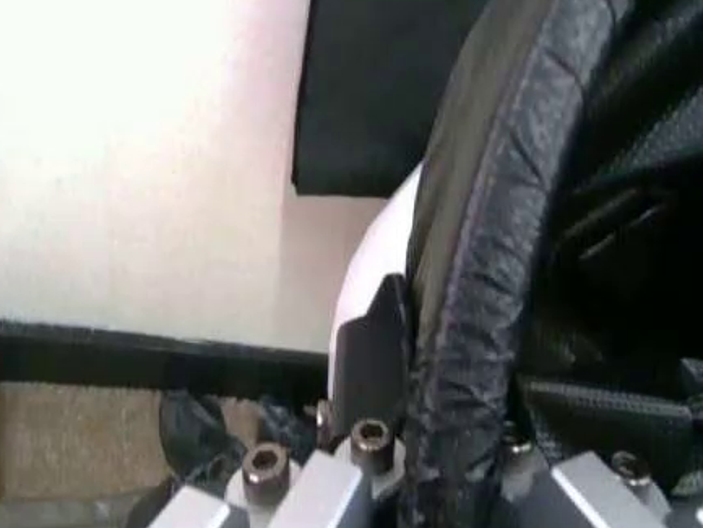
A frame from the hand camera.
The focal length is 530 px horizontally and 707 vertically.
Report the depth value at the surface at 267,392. 19.0 inches.
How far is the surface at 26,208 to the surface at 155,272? 3.5 inches.
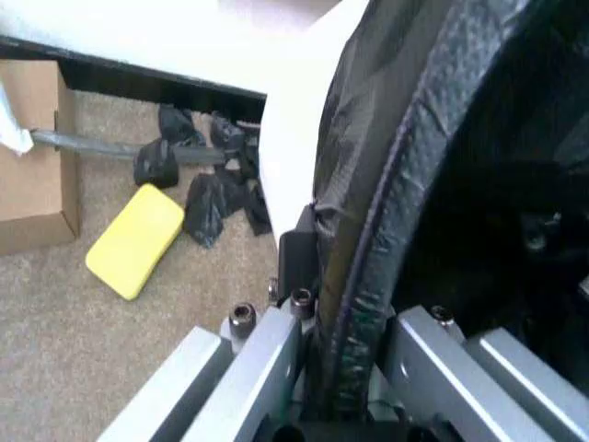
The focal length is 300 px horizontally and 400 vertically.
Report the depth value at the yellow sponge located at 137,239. 15.2 inches.
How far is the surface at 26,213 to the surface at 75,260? 2.7 inches.
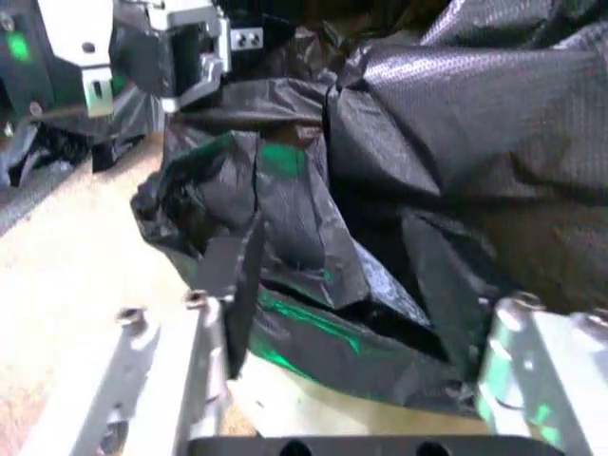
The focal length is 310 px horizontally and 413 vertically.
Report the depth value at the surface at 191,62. 6.7 inches.
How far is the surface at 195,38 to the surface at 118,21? 1.4 inches.
